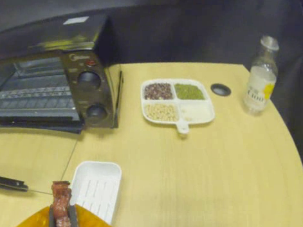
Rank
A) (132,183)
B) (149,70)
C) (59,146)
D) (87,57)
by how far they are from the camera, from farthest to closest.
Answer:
(149,70) → (59,146) → (132,183) → (87,57)

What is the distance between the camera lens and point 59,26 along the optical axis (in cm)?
39.5

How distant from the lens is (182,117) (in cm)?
43.6

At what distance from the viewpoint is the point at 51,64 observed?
52.3cm

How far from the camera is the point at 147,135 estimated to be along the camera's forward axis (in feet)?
1.354

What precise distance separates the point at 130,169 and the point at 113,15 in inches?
21.12

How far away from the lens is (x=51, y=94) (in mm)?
446

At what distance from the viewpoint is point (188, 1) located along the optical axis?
582mm

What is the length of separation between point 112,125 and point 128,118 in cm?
6.3

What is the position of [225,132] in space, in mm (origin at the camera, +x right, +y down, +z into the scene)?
(170, 41, 437)

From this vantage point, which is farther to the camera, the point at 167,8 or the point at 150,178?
the point at 167,8

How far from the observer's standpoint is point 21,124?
0.387 m

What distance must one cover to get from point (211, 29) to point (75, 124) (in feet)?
1.943

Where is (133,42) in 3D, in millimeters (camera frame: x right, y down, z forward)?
(-42, -274, 669)

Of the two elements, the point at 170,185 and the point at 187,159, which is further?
the point at 187,159

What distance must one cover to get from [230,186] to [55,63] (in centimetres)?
55.1

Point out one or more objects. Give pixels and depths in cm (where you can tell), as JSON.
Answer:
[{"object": "black toaster oven", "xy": [38, 85], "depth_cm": 46.7}, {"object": "white empty tray", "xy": [96, 189], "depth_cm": 29.9}, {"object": "small dark lid", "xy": [220, 89], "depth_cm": 55.0}, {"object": "clear bottle", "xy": [260, 78]}]

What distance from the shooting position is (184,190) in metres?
0.328
